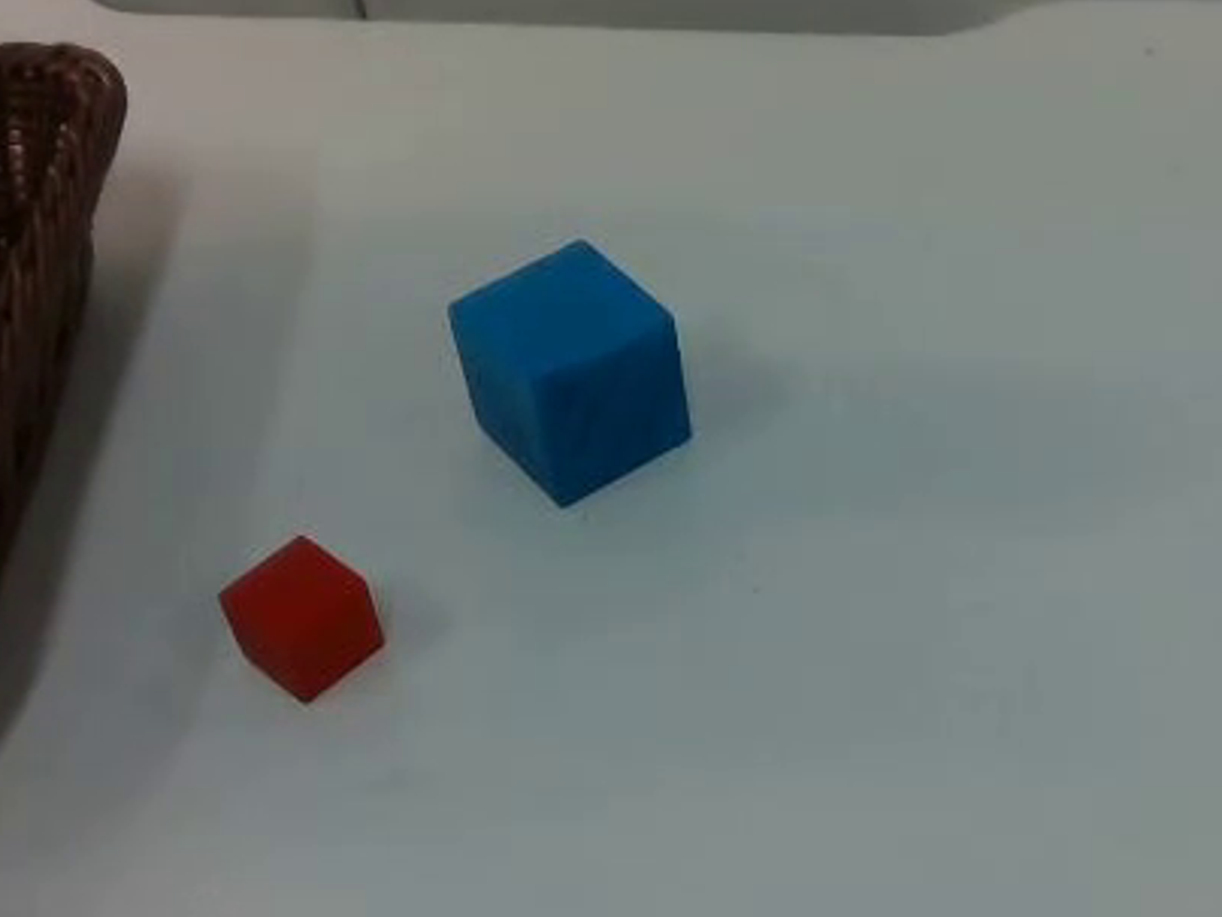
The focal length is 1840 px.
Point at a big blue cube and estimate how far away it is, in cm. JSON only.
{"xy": [573, 367], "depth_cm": 52.4}
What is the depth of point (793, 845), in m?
0.472
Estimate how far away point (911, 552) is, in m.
0.537
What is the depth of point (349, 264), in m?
0.641
